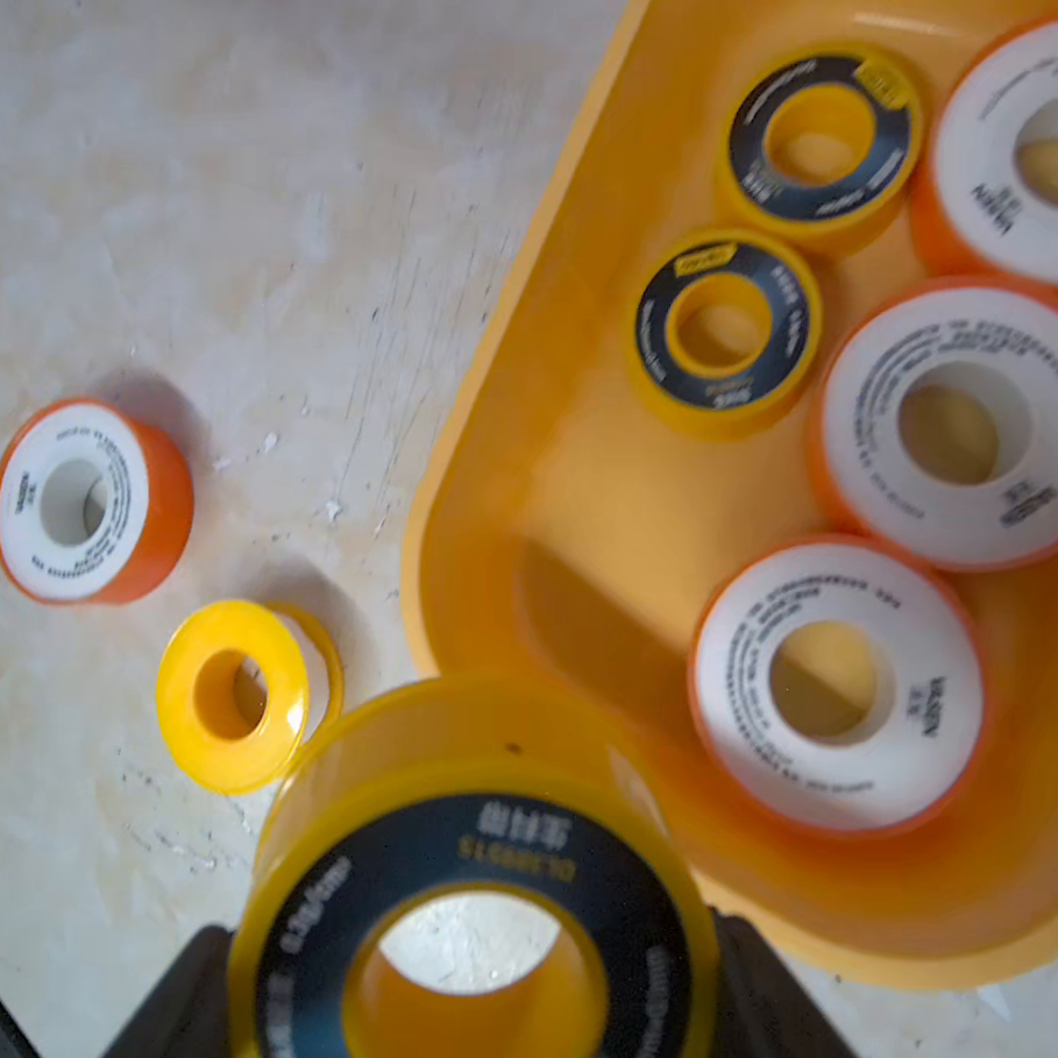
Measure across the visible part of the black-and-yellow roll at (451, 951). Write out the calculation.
Real span ≈ 5.0 cm
Edge pixels: (232, 951), (715, 951)
Span in the image = 715 - 232 = 483 px
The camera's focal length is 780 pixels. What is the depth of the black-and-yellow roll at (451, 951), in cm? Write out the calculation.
Depth = focal length * real span / span in the image = 780 * 5.0 / 483 = 8.1 cm
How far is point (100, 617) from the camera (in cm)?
30.3
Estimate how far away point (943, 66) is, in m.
0.236
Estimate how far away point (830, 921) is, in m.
0.169
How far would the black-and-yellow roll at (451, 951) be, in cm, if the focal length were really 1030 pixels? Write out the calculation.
Depth = focal length * real span / span in the image = 1030 * 5.0 / 483 = 10.7 cm
